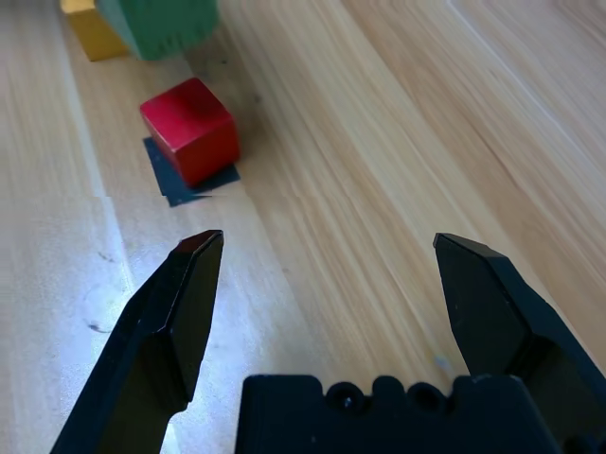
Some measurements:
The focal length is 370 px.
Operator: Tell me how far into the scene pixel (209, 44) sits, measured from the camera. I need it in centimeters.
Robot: 29 centimeters, roughly.
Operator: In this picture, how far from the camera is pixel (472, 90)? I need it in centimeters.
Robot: The camera is 28 centimeters from pixel (472, 90).
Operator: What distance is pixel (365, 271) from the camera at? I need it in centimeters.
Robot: Its depth is about 21 centimeters.
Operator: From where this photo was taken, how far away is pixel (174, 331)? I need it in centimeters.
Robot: It's about 8 centimeters away.
